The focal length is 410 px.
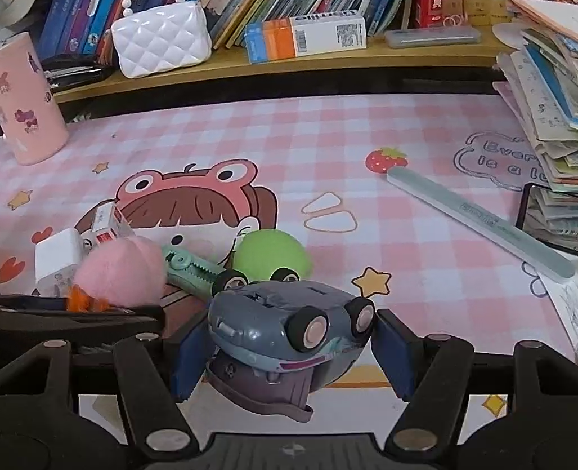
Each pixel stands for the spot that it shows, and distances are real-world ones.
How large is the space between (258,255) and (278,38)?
0.33 meters

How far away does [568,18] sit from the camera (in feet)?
0.91

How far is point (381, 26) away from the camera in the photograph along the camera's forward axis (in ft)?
1.62

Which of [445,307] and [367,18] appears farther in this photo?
[367,18]

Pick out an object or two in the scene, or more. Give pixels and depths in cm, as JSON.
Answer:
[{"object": "nail file", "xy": [481, 222], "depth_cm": 28.8}, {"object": "plush", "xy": [120, 275], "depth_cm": 21.5}, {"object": "pink cup", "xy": [18, 103], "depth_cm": 42.7}, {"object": "upturned grey toy car", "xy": [286, 326], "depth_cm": 11.0}]

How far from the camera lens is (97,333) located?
0.14m

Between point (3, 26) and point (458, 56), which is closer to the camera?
point (458, 56)

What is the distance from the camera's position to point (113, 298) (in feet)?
0.69

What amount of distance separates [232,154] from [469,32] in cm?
34.5

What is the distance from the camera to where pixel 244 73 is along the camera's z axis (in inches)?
19.53

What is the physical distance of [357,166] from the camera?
371mm

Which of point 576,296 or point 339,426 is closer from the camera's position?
point 339,426

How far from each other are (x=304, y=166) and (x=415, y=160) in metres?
0.10

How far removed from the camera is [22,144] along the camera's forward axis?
1.510 feet

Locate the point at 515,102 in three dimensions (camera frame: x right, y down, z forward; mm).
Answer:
(237, -136, 378)

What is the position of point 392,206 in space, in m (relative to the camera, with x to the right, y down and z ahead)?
(0.082, -0.022, 0.325)

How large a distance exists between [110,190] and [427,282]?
316 millimetres

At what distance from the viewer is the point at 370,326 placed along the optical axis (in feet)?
0.42
